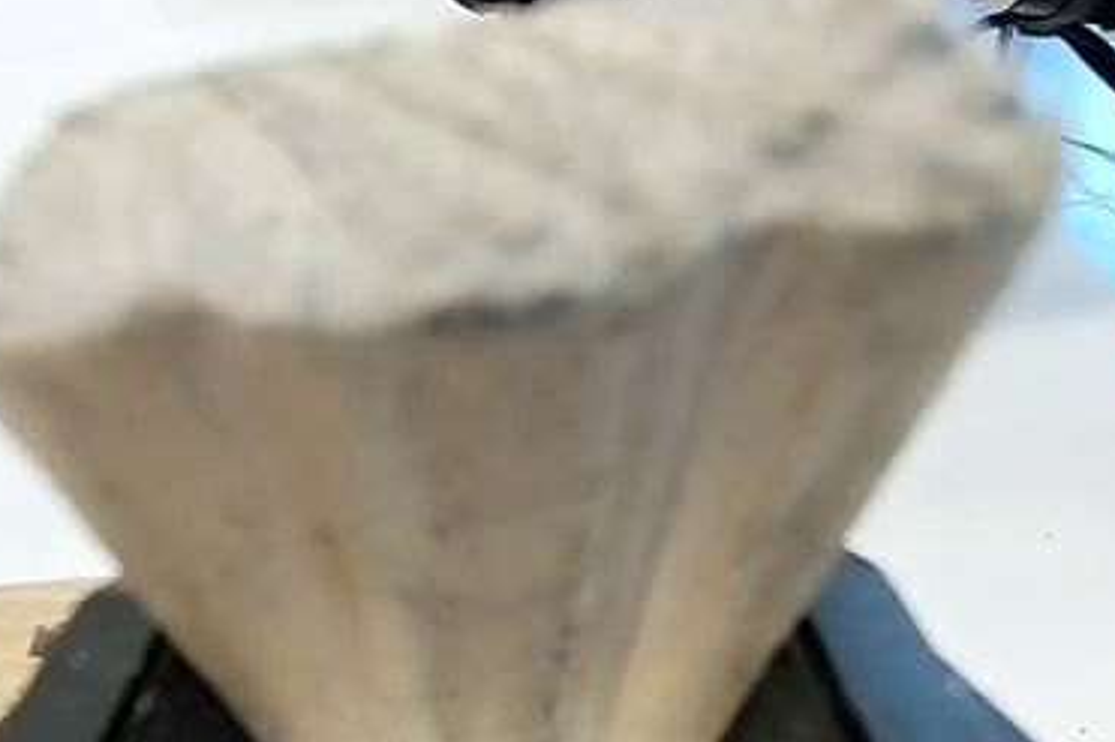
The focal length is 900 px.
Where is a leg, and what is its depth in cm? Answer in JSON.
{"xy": [509, 485], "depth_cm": 5.3}
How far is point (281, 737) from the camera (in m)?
0.074
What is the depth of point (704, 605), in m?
0.060
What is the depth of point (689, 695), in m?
0.068
